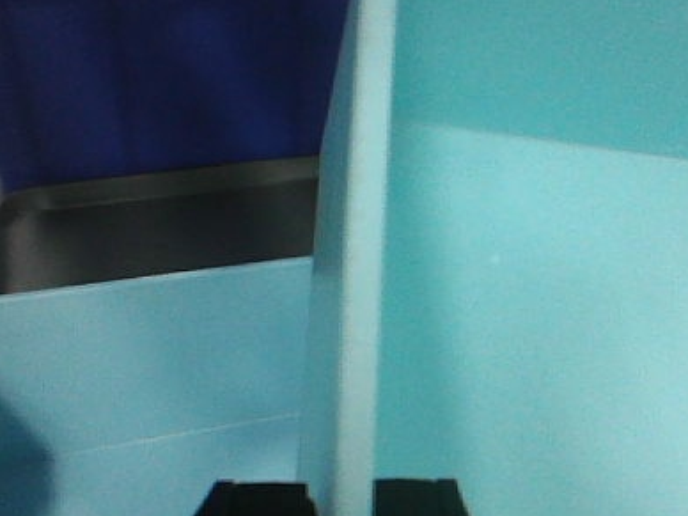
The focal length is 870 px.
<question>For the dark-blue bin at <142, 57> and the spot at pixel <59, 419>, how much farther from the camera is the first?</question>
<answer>Something like 157 mm.</answer>
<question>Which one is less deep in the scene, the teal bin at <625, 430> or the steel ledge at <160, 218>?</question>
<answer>The teal bin, by the look of it.</answer>
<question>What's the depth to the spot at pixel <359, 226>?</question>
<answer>Around 114 mm.</answer>
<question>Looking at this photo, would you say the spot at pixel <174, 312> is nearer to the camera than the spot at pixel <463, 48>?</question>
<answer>No</answer>
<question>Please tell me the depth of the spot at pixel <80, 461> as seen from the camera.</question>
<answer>Depth: 435 mm.</answer>
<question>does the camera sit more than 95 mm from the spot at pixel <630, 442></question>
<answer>Yes</answer>
